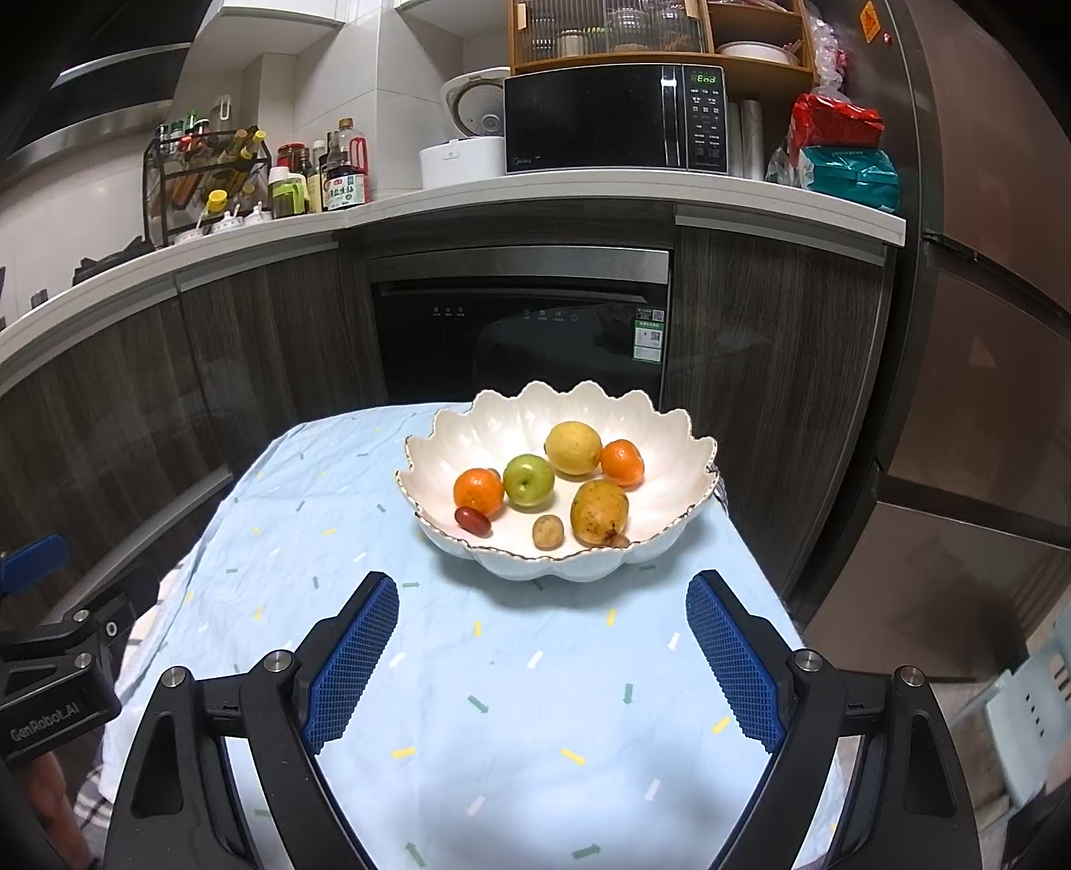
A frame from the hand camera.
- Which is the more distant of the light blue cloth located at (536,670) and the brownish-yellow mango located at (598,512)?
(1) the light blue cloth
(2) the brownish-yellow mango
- 2
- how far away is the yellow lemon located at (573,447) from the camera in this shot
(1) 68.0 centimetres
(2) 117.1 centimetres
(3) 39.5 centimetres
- 3
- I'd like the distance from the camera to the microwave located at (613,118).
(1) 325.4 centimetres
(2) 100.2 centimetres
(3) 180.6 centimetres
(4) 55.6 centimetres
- 4
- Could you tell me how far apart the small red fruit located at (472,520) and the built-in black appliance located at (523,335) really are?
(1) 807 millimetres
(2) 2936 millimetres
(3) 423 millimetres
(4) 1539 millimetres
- 3
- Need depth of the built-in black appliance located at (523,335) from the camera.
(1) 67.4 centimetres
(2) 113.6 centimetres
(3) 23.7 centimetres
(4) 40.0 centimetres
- 1
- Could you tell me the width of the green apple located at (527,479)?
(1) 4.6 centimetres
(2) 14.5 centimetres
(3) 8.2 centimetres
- 1
